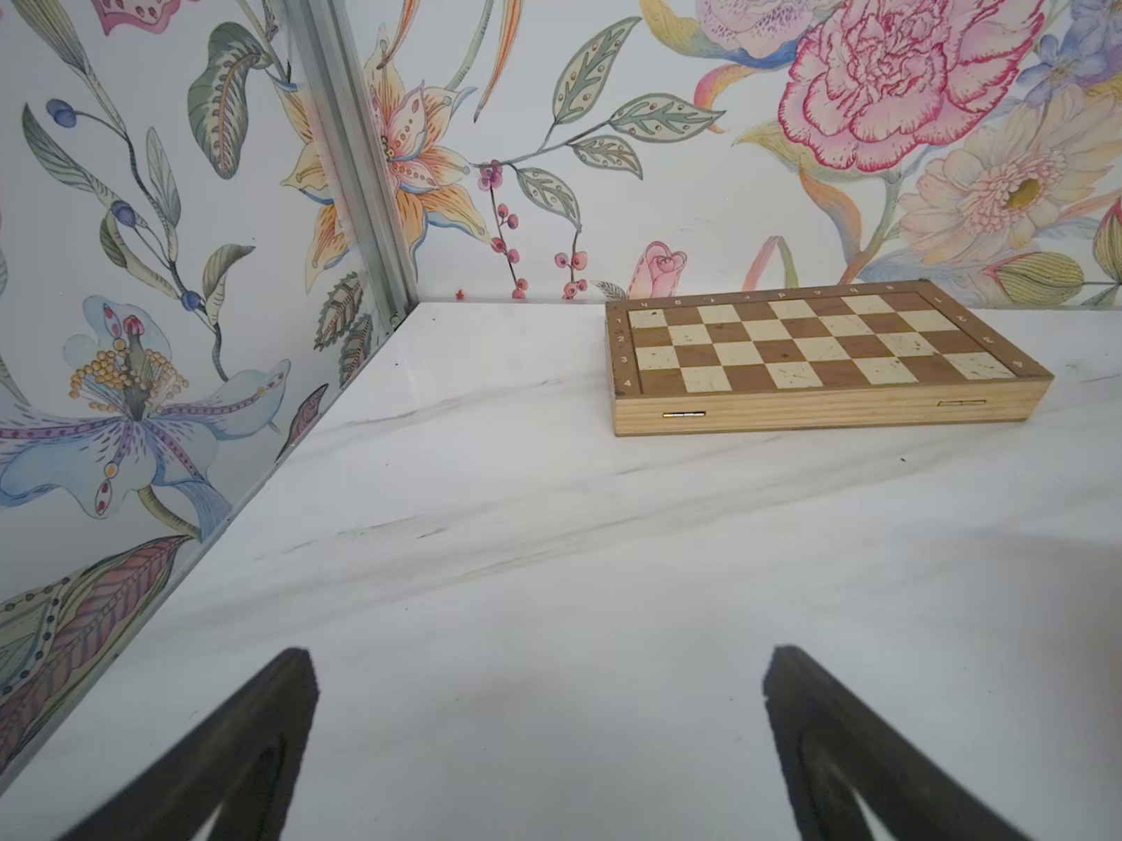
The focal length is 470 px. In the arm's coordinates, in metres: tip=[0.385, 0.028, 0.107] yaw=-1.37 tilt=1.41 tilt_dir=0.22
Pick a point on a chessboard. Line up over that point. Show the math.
Chessboard: pixel (864, 354)
Going straight down, the gripper lands at: (571, 838)
Error right in the picture ≈ 0.192 m
Error up in the picture ≈ 0.204 m
Picture right, in the arm's axes = (cos(yaw), sin(yaw)) = (cos(-1.37), sin(-1.37)) = (0.199, -0.980)
Picture up, in the arm's axes = (-sin(yaw), cos(yaw)) = (0.980, 0.199)
Move = error right * picture right + error up * picture up = 0.192 * (0.199, -0.980) + 0.204 * (0.980, 0.199) = (0.238, -0.148) m
New position = tip + move = (0.385, 0.028) + (0.238, -0.148) = (0.623, -0.120) m
Distance to move = sqrt(0.238^2 + (-0.148)^2) = 0.280 m
Lined up before the move (within 0.02 m)? 0.280 >= 0.02, so no
